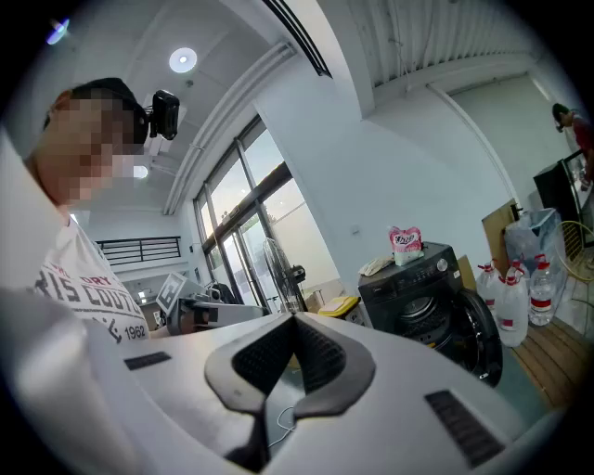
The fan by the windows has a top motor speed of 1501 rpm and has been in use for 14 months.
Give the depth of the spot at (204, 212) relative to the camera. Give it in centimetres.
It's roughly 362 cm from the lens.
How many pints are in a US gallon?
8 pints
Depth of the machine near (419, 287) from the viewer? Give it in centimetres.
Depth: 59 cm.
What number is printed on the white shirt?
1962
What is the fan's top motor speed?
1501 rpm
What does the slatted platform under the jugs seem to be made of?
Wood
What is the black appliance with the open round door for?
It is used for washing clothes.
